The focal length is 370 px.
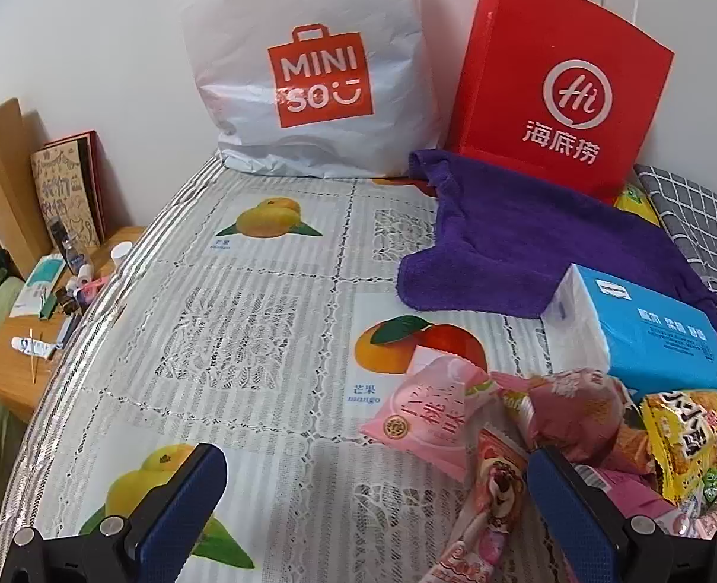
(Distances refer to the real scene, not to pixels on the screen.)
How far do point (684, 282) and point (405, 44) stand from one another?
39.9cm

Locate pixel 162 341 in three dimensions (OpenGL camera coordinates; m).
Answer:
(-0.122, -0.027, -0.202)

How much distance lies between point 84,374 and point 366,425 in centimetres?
17.6

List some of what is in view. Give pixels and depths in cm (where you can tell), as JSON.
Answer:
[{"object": "dusty pink bag", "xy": [574, 412], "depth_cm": 13.9}, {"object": "fruit-printed table cover", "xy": [242, 347], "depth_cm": 20.5}, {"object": "yellow triangular packet", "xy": [692, 424]}, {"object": "white plastic shopping bag", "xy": [308, 50], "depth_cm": 28.2}, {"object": "red paper bag", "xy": [563, 86], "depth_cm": 30.1}, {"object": "pale pink packet", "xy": [426, 412], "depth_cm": 16.2}]

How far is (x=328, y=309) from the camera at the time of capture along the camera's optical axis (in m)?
0.235

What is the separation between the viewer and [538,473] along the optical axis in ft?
0.296

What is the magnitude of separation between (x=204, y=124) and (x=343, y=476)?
0.515 m

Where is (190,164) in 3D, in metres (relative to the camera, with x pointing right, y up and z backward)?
(-0.266, 0.209, -0.516)

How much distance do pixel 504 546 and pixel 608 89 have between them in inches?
17.06

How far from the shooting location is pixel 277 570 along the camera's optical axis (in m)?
0.117

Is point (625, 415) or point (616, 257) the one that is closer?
point (625, 415)

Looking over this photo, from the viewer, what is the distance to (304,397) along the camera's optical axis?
0.606 ft

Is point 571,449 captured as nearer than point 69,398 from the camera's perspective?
Yes

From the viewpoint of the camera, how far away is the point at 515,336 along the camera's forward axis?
23.3 cm

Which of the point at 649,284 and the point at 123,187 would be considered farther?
the point at 123,187

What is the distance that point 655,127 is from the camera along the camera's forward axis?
38.1 centimetres

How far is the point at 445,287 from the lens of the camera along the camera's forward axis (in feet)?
0.773

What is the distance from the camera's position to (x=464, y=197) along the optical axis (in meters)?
0.369
